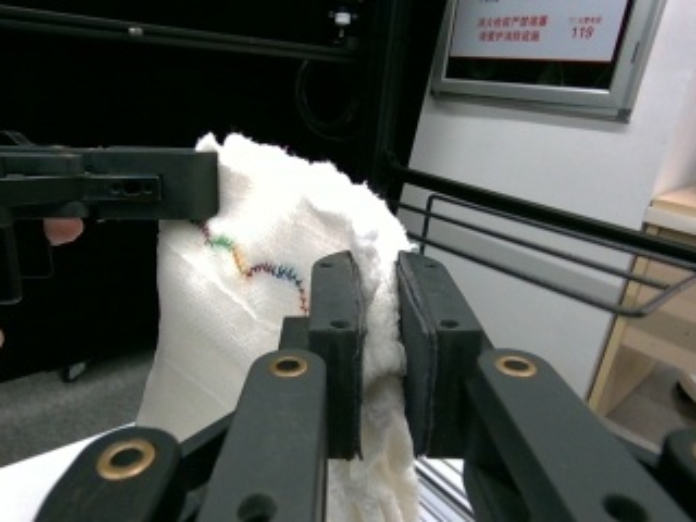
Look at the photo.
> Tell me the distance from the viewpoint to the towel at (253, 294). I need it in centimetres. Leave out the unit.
15.8
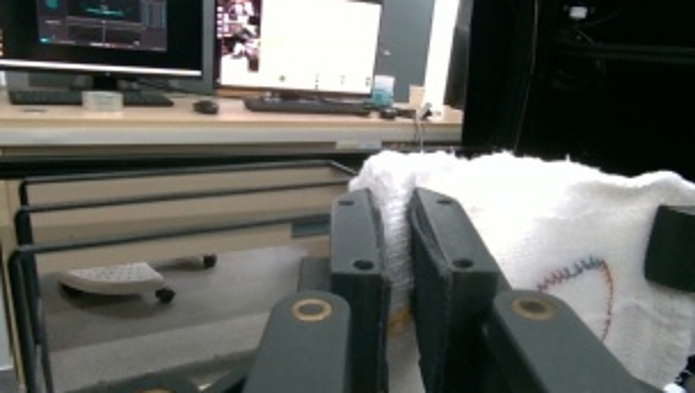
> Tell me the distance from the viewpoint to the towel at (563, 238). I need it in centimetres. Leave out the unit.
13.1
